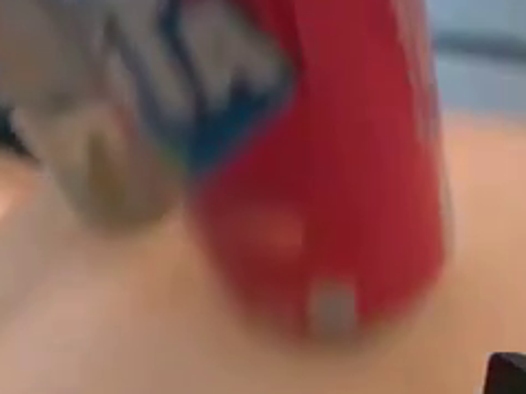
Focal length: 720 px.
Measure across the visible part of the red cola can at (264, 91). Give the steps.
Actual span: about 5.8 cm
Endpoints: (138, 110), (432, 68)
Apparent span = sqrt((432 - 138)^2 + (110 - 68)^2) = 297 px
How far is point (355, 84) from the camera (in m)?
0.13
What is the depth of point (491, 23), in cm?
194.6
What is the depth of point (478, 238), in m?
0.18
